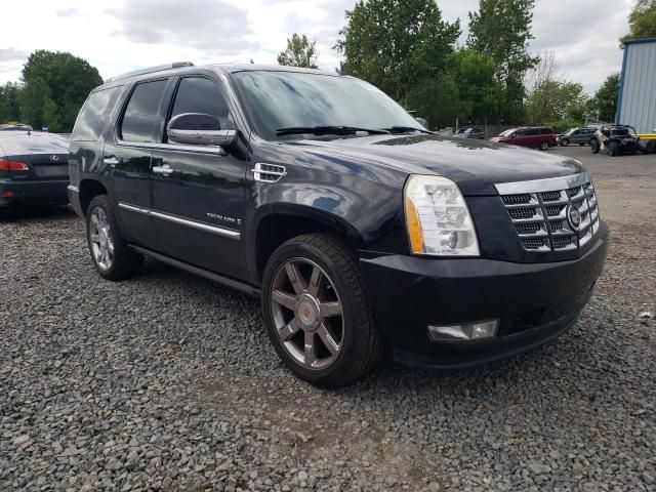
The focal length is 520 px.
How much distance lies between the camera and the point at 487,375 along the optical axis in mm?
2922

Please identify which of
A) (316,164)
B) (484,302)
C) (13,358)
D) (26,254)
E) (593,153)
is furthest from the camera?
(593,153)

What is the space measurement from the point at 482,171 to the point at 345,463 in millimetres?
1437

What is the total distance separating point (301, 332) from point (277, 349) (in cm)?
18

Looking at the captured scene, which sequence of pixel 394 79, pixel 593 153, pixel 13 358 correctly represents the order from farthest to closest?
pixel 394 79, pixel 593 153, pixel 13 358

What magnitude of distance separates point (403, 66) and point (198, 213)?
4041 centimetres

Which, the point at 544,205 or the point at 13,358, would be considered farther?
the point at 13,358

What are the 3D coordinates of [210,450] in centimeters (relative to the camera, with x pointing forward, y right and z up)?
(227, -51, -89)

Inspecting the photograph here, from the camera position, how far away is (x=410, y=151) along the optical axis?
2.77 meters

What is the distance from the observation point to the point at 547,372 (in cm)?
295

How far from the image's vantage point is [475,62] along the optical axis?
194 ft

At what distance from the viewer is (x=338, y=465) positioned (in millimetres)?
2186

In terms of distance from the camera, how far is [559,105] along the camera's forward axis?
6156 centimetres

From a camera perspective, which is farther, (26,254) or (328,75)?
(26,254)

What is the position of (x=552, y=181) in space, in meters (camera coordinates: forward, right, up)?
(2.51, 1.09, 0.31)

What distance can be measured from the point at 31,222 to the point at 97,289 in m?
4.44

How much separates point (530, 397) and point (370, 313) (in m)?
0.99

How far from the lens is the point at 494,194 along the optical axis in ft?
7.64

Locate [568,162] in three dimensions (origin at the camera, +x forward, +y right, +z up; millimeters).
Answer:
(2986, 1381, 480)

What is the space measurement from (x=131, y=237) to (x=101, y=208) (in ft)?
1.75

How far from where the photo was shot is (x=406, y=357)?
8.11 ft

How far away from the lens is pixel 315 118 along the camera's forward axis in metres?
3.34

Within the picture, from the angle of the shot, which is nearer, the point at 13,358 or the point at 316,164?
the point at 316,164
